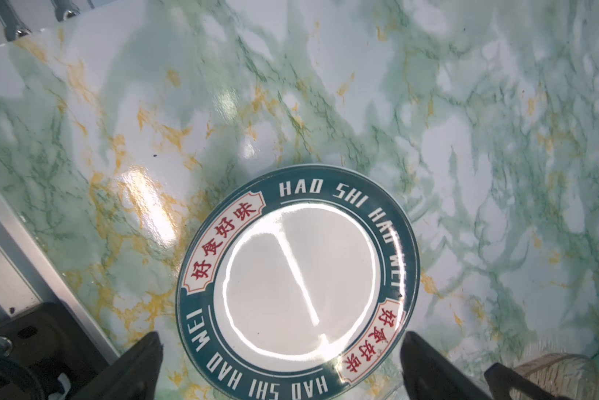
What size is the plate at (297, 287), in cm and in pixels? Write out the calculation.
True size: about 17.8 cm
Edges: (227, 395), (367, 178)
Size in the image = sqrt((367 - 227)^2 + (395 - 178)^2) = 258 px
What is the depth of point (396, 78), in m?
0.175
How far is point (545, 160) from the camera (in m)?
0.217
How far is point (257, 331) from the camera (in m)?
0.193
